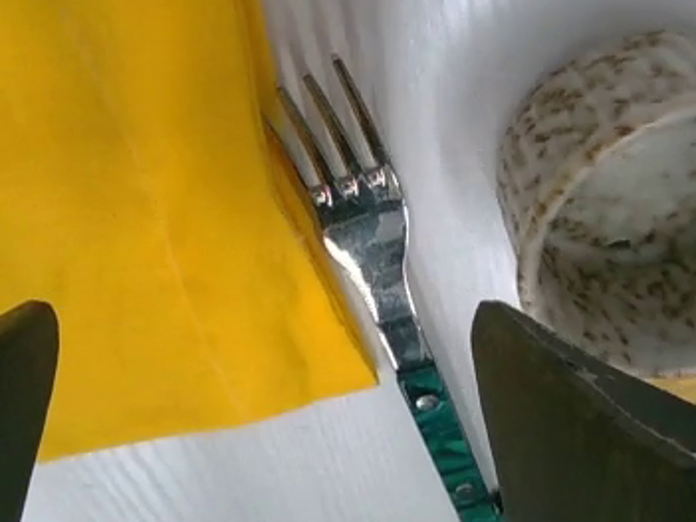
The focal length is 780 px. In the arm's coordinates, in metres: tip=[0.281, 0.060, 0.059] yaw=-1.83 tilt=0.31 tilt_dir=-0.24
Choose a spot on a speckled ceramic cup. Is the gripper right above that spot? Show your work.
Speckled ceramic cup: at (693, 199)
Going straight down, the gripper lands at: (265, 187)
Gap right in the picture ≈ 0.105 m
Gap up in the picture ≈ -0.002 m
Picture right, in the arm's axes = (cos(yaw), sin(yaw)) = (cos(-1.83), sin(-1.83)) = (-0.256, -0.967)
Picture up, in the arm's axes = (-sin(yaw), cos(yaw)) = (0.967, -0.256)
Move = gap right × picture right + gap up × picture up = 0.105 × (-0.256, -0.967) + (-0.002) × (0.967, -0.256) = (-0.029, -0.101) m
Goal = tip + move = (0.281, 0.060) + (-0.029, -0.101) = (0.252, -0.041) m
Length of the move = √((-0.029)² + (-0.101)²) = 0.105 m
Lined up (within 0.02 m)? 0.105 ≥ 0.02, so no
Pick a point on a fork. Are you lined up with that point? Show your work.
Fork: at (357, 199)
Going straight down, the gripper lands at: (265, 187)
Gap right in the picture ≈ 0.023 m
Gap up in the picture ≈ -0.004 m
Picture right, in the arm's axes = (cos(yaw), sin(yaw)) = (cos(-1.83), sin(-1.83)) = (-0.256, -0.967)
Picture up, in the arm's axes = (-sin(yaw), cos(yaw)) = (0.967, -0.256)
Move = gap right × picture right + gap up × picture up = 0.023 × (-0.256, -0.967) + (-0.004) × (0.967, -0.256) = (-0.010, -0.021) m
Goal = tip + move = (0.281, 0.060) + (-0.010, -0.021) = (0.271, 0.039) m
Length of the move = √((-0.010)² + (-0.021)²) = 0.023 m
Lined up (within 0.02 m)? 0.023 ≥ 0.02, so no
